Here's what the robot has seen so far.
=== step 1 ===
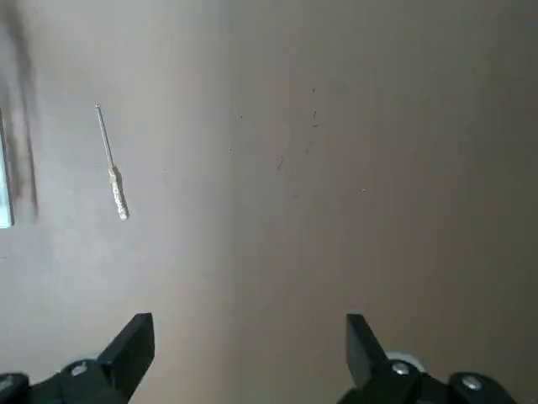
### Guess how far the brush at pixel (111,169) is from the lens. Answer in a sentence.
Along the camera's viewing axis, the brush at pixel (111,169) is 552 millimetres out.

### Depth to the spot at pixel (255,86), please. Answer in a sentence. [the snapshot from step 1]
Seen from the camera, the spot at pixel (255,86) lies at a depth of 518 millimetres.

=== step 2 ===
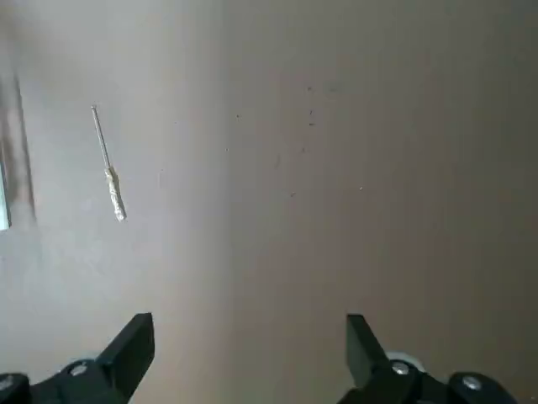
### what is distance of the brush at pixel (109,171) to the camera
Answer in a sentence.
Along the camera's viewing axis, the brush at pixel (109,171) is 551 millimetres out.

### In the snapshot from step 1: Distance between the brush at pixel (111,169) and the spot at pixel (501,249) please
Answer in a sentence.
Between the brush at pixel (111,169) and the spot at pixel (501,249), the distance is 676 millimetres.

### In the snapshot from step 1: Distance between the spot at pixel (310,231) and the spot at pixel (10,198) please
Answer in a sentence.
Taking depth into account, the spot at pixel (310,231) and the spot at pixel (10,198) are 528 millimetres apart.

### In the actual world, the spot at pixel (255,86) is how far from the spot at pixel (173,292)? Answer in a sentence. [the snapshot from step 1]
The segment joining the spot at pixel (255,86) and the spot at pixel (173,292) has a length of 387 millimetres.

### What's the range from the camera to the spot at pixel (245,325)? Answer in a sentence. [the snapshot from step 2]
The distance from the camera to the spot at pixel (245,325) comes out to 592 millimetres.

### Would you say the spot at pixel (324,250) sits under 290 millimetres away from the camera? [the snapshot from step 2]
No.

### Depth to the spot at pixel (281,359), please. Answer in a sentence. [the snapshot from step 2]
The range from the camera to the spot at pixel (281,359) is 602 millimetres.

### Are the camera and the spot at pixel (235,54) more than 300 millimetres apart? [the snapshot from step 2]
Yes.

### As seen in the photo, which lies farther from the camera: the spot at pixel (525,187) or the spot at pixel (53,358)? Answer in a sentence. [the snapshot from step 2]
Of the spot at pixel (525,187) and the spot at pixel (53,358), the more distant from the viewpoint is the spot at pixel (53,358).

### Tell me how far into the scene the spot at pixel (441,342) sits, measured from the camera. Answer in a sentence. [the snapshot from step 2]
Seen from the camera, the spot at pixel (441,342) lies at a depth of 583 millimetres.

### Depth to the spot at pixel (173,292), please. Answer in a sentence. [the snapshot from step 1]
The spot at pixel (173,292) has a depth from the camera of 587 millimetres.

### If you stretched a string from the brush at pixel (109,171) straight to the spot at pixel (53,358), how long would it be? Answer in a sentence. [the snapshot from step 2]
The estimated distance from the spot at pixel (53,358) to the brush at pixel (109,171) is 384 millimetres.

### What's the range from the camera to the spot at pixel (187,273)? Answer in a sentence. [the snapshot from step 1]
Measured from the camera, the spot at pixel (187,273) is 579 millimetres away.

